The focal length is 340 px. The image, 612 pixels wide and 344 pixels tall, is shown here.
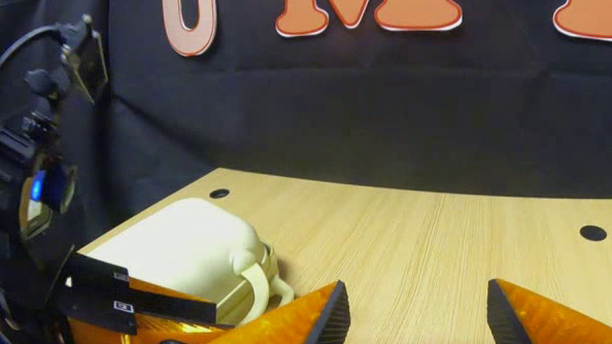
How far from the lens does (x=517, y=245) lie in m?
0.454

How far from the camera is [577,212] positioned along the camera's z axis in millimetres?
476

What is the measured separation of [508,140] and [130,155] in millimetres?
1126

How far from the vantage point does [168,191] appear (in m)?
1.008

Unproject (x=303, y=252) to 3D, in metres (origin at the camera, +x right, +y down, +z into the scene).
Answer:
(-0.011, 0.159, 0.568)

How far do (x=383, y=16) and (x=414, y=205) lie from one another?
417mm

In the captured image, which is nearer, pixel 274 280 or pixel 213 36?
pixel 274 280

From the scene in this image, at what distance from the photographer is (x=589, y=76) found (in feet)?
1.218

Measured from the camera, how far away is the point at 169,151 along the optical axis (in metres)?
1.006

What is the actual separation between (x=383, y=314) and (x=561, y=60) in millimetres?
526

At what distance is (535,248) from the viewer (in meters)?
0.434

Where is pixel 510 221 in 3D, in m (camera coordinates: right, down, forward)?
(0.364, 0.113, 0.516)

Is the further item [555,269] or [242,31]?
[242,31]

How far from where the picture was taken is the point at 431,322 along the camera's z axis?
36.8 centimetres

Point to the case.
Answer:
(181,249)

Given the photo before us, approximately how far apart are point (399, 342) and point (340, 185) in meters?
0.470

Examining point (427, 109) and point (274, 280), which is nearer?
point (274, 280)

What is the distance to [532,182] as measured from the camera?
53.9cm
